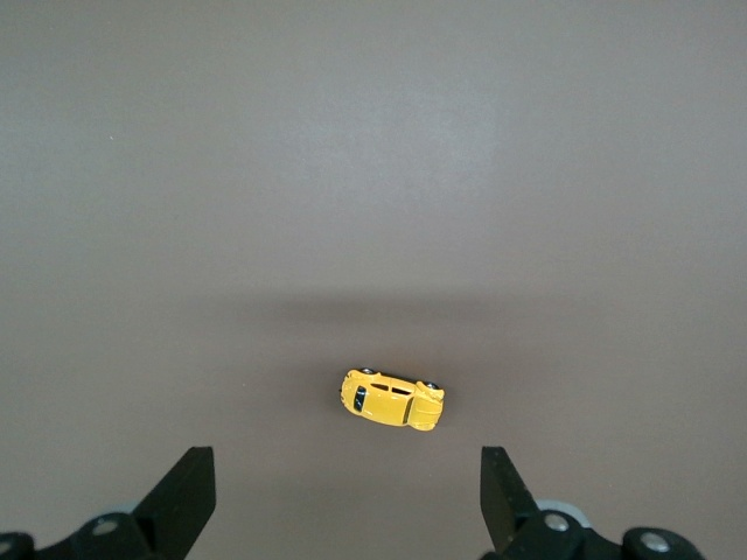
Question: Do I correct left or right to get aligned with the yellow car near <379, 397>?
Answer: right

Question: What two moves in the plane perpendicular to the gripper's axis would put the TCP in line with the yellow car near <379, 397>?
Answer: 13 millimeters to the right, 72 millimeters down

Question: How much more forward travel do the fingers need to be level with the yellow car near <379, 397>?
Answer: 275 millimeters

